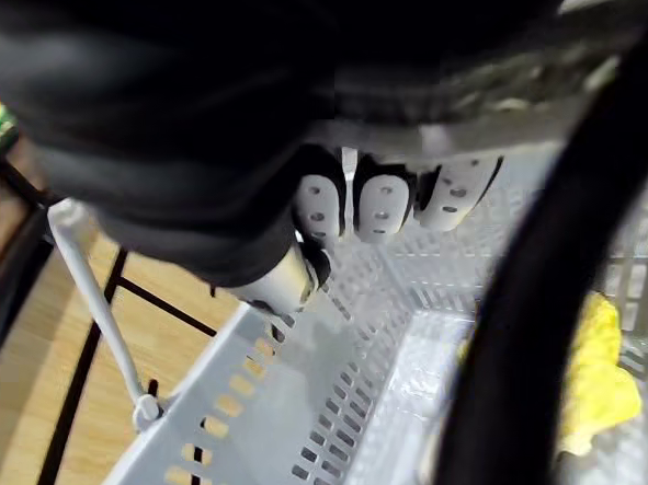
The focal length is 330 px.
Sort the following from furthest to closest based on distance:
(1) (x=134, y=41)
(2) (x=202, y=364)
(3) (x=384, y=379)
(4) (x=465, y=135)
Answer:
(3) (x=384, y=379), (2) (x=202, y=364), (4) (x=465, y=135), (1) (x=134, y=41)

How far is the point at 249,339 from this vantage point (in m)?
0.229

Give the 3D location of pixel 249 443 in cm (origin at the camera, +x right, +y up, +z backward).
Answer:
(-5.2, -14.0, -22.5)

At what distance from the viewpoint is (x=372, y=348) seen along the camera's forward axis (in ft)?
1.103

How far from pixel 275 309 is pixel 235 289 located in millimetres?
20

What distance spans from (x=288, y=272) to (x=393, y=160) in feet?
0.137

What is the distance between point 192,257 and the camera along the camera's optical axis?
7.4 centimetres

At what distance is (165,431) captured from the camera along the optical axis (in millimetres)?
184

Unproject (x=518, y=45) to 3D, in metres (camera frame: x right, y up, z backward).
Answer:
(0.031, 0.032, -0.054)

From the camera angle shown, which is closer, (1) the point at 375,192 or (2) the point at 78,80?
(2) the point at 78,80

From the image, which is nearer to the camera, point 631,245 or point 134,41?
point 134,41

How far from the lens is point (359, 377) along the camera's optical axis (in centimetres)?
32.1

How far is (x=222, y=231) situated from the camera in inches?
2.77

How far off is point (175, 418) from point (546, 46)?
0.742 ft

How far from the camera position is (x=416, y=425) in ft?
0.998

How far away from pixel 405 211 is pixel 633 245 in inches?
8.06

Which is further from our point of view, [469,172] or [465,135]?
[469,172]

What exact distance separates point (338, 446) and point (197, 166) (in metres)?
0.309

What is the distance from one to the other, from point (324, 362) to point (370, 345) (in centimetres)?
6.5

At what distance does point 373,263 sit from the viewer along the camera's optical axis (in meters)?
0.340

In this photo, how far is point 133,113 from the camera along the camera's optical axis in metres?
0.049

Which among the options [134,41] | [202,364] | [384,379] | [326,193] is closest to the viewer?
[134,41]

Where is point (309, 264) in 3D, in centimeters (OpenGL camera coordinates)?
(-0.5, -0.7, -11.1)
